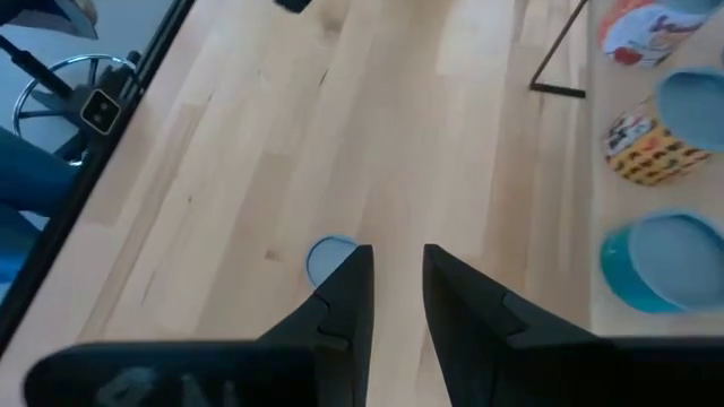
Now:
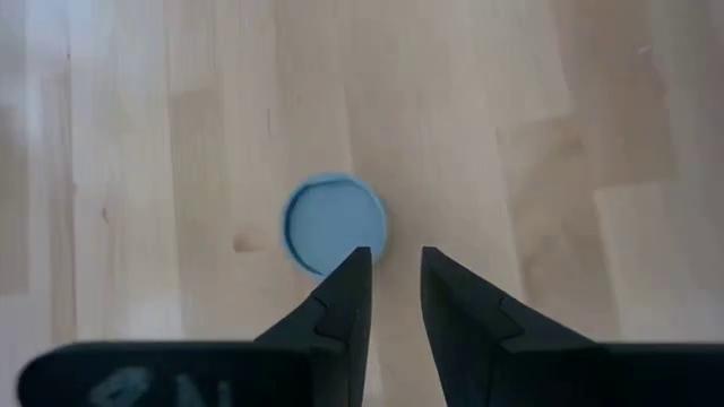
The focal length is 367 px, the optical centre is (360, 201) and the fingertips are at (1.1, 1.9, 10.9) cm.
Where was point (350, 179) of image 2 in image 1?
[353, 242]
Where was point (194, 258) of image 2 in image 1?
[237, 251]
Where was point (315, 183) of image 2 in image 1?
[335, 236]
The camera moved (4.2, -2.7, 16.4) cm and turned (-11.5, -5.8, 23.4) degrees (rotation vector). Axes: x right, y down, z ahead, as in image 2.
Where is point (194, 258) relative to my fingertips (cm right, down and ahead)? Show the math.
Match in image 1: (237, 251)
Lens distortion: small
Corrected for the turn = (237, 251) rotated by (11.5, 5.8, -23.4) degrees = (292, 214)
Disparity in x = 292 − 194 = 98 px
Pixels from centre = 292 − 360 = -68 px
Depth = (focal length × move right − pixels from centre × move ahead) ÷ disparity = (367 × 4.2 − (-68) × 16.4) ÷ 98 = (1541.4 − (-1115.2)) ÷ 98 = 2656.6 ÷ 98 = 27.1 cm
Right of the camera ≈ -12.4 cm
Down from the camera ≈ 4.3 cm
Offset = (right, down, depth) − fingertips = (-12.4, 4.3, 27.1) − (1.1, 1.9, 10.9) = (-13.5, 2.4, 16.2) cm
Would closing now pinch that exact spot? no
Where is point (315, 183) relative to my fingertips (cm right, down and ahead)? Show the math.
Match in image 1: (335, 236)
Lens distortion: small
Corrected for the turn = (335, 236) rotated by (11.5, 5.8, -23.4) degrees = (372, 164)
Disparity in x = 372 − 315 = 57 px
Pixels from centre = 372 − 360 = 12 px
Depth = (focal length × move right − pixels from centre × move ahead) ÷ disparity = (367 × 4.2 − 12 × 16.4) ÷ 57 = (1541.4 − 196.8) ÷ 57 = 1344.6 ÷ 57 = 23.6 cm
Right of the camera = (x − centre x) × depth ÷ focal length = (315 − 360) × 23.6 ÷ 367 = -2.9 cm
Down from the camera = (y − centre y) × depth ÷ focal length = (183 − 201) × 23.6 ÷ 367 = -1.2 cm
Offset = (right, down, depth) − fingertips = (-2.9, -1.2, 23.6) − (1.1, 1.9, 10.9) = (-4.0, -3.1, 12.7) cm
Would closing now pinch that exact spot? no
